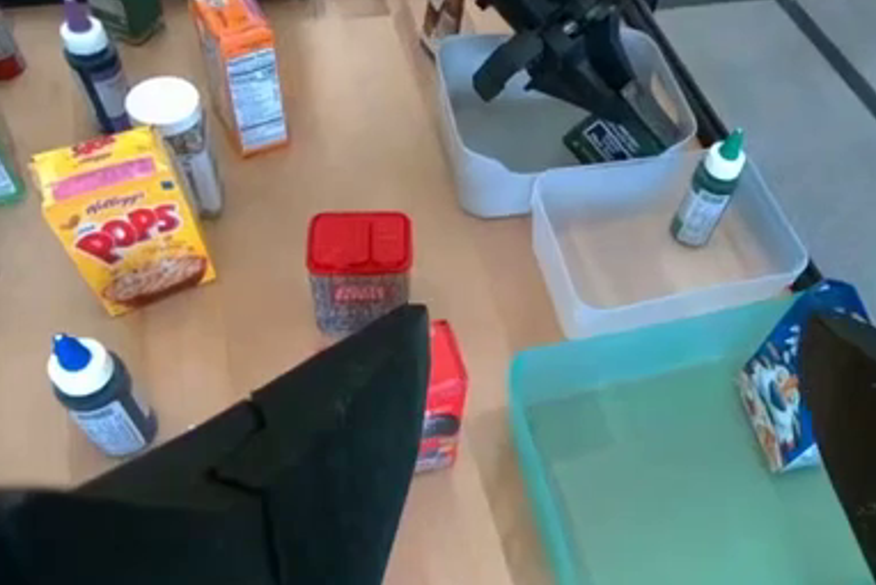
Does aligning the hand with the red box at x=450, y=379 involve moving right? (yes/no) no
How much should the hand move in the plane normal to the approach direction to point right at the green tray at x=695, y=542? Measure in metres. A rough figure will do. 0.08m to the right, then 0.31m down
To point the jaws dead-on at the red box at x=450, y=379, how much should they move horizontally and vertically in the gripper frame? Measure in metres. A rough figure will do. 0.06m to the left, then 0.16m down
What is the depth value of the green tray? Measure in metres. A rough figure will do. 0.48m
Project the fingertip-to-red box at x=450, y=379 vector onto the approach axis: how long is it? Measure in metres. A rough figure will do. 0.24m
